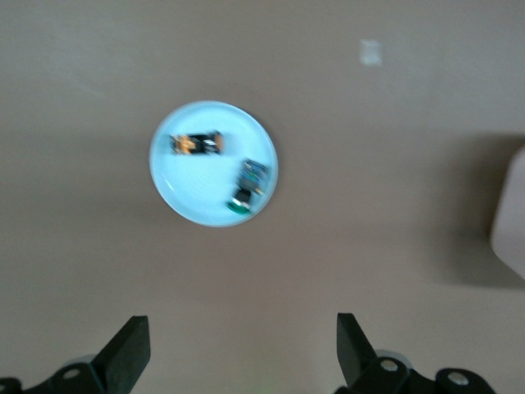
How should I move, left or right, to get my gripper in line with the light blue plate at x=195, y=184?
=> Left
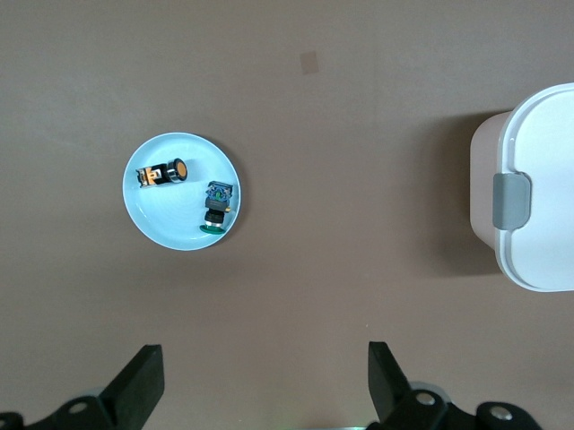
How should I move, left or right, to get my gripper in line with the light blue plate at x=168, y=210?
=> Left
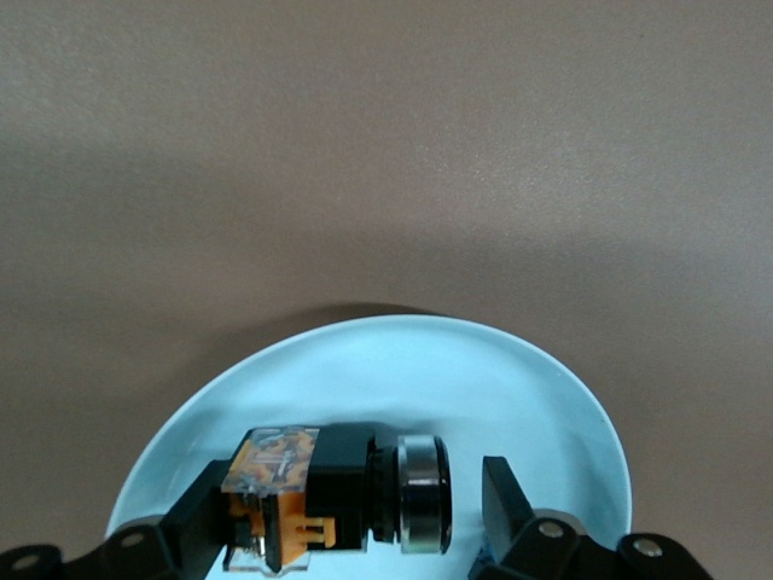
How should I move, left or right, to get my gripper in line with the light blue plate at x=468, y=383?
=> Right
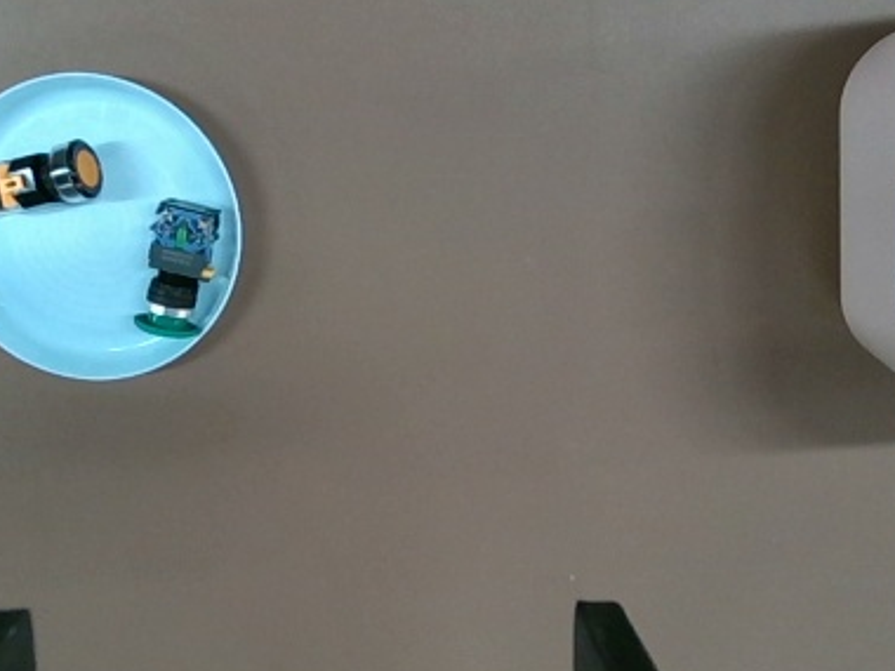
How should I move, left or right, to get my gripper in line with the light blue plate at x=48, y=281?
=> Left
